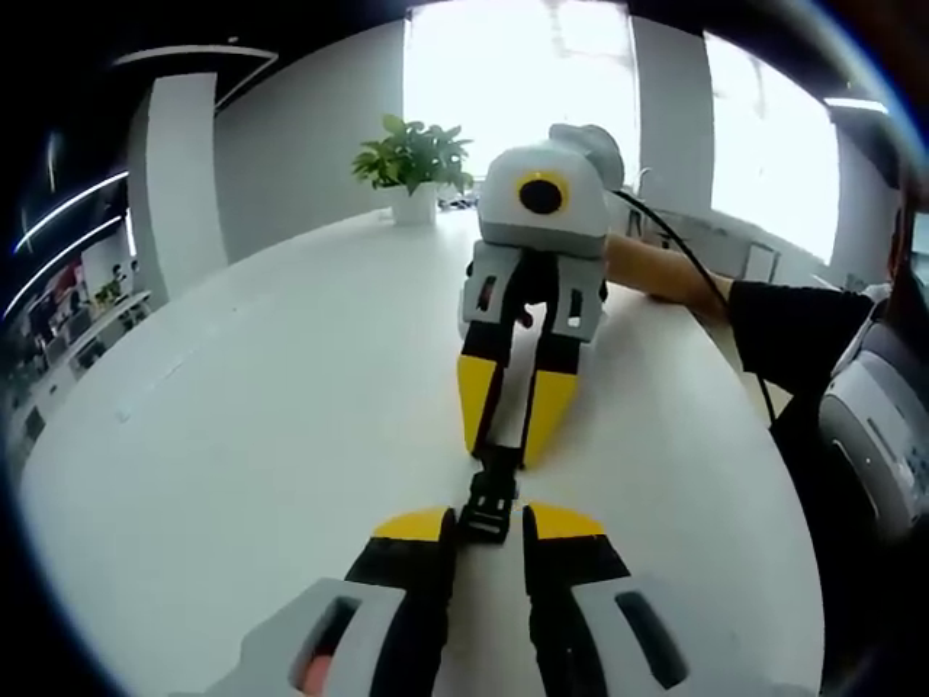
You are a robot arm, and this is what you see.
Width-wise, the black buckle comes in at 19 mm.
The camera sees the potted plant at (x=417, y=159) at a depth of 718 mm.
